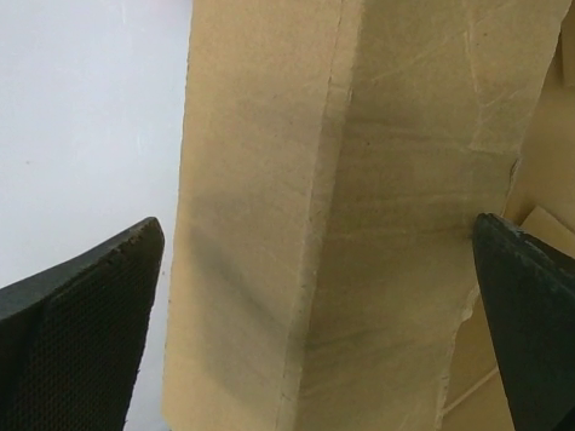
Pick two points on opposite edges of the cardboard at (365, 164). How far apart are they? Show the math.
Actual size ≈ 9.7 cm
Endpoints: (181, 149), (509, 176)
Size in pixels = √((509 − 181)² + (176 − 149)²) = 329 px
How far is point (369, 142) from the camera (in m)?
0.12
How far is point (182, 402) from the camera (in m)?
0.18
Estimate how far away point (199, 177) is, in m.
0.15
